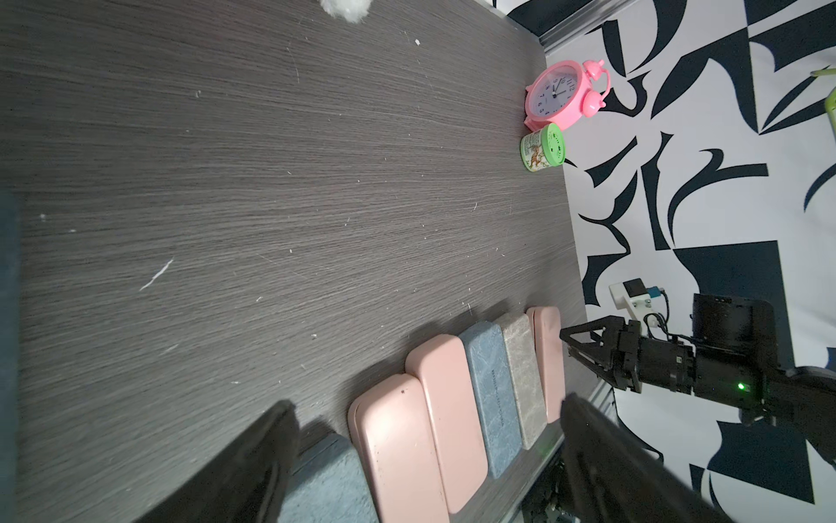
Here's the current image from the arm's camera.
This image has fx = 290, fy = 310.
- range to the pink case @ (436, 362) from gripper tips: 21.6 cm
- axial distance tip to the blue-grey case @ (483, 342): 20.6 cm
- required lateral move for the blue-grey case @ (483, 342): right
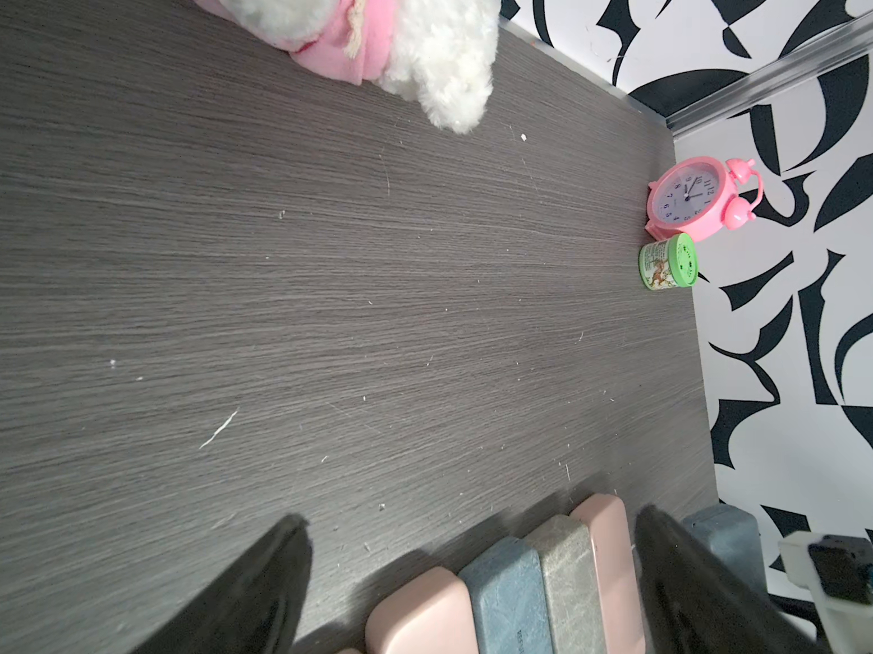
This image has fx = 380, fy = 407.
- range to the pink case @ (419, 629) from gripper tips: 19.4 cm
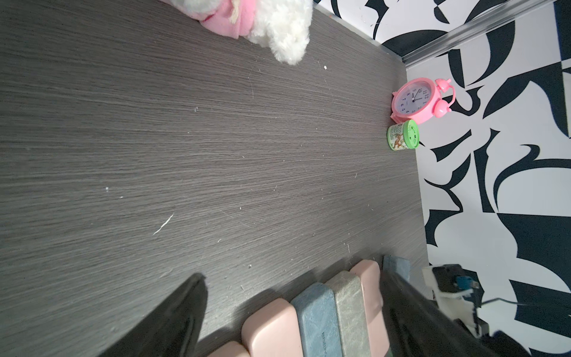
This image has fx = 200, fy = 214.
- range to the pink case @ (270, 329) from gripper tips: 18.9 cm
